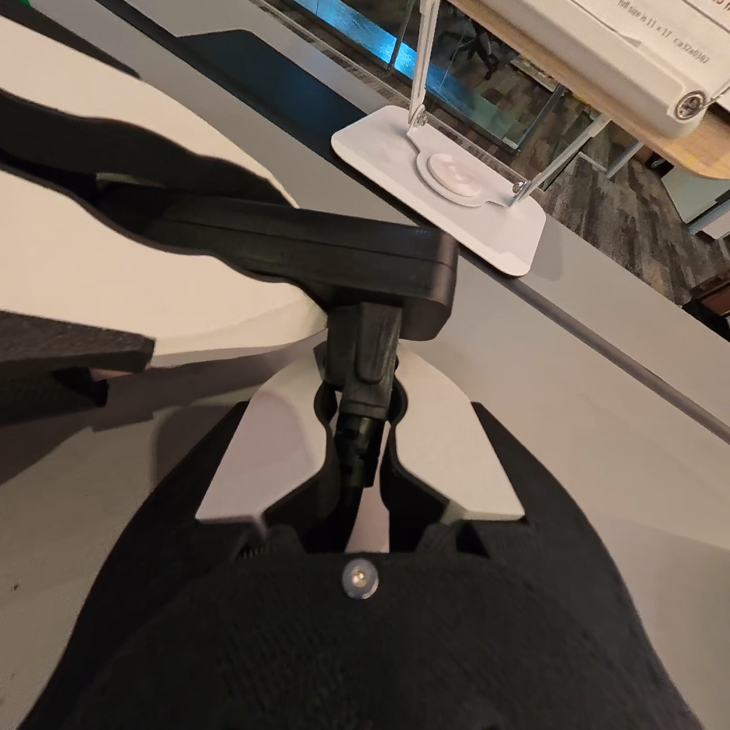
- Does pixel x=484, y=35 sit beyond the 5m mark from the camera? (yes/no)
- No.
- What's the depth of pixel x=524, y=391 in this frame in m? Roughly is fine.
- 0.22m.
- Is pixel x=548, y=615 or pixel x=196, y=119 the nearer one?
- Pixel x=548, y=615.
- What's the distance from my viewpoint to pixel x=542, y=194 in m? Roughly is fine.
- 2.19m.
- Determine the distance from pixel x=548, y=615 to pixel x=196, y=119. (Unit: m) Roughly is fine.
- 0.15m.
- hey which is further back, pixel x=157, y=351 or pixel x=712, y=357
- Pixel x=712, y=357.
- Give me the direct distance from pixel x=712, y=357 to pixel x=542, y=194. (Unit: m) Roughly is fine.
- 2.38m.
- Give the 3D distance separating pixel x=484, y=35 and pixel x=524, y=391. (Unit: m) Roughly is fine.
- 4.50m.
